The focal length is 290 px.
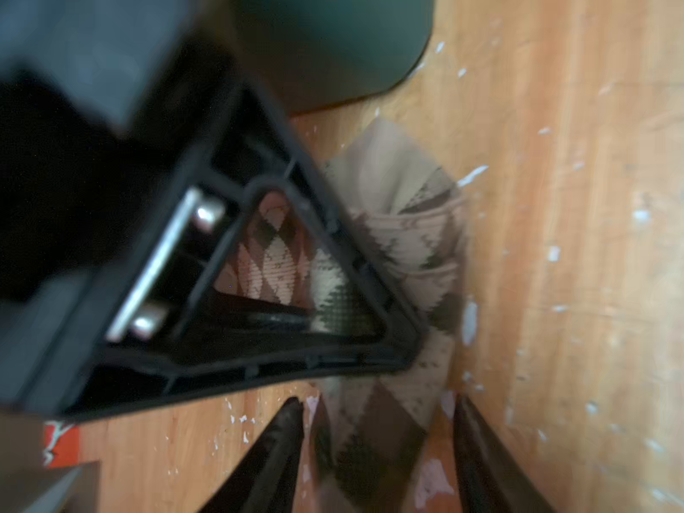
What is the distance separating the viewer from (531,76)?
0.085 meters

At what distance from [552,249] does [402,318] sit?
5.0cm

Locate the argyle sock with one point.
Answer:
[417,248]

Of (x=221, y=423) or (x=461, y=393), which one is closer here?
(x=461, y=393)

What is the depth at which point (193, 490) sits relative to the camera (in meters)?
0.248

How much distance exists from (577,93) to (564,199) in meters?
0.029

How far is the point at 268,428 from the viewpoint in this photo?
8.0 centimetres

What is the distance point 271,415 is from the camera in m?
0.179

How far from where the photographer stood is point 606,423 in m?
0.074

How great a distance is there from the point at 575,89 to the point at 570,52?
0.011 meters

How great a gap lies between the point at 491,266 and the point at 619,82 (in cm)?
6.0

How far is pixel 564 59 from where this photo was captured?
7.9 cm

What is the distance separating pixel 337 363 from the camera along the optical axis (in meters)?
0.082

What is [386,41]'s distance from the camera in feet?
0.316

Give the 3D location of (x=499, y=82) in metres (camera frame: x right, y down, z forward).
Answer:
(0.054, -0.056, 0.091)

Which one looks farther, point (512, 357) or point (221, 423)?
point (221, 423)

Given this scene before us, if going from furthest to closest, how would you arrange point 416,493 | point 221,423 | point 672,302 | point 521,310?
point 221,423 → point 416,493 → point 521,310 → point 672,302

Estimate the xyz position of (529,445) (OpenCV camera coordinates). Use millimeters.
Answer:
(60, 56, 87)
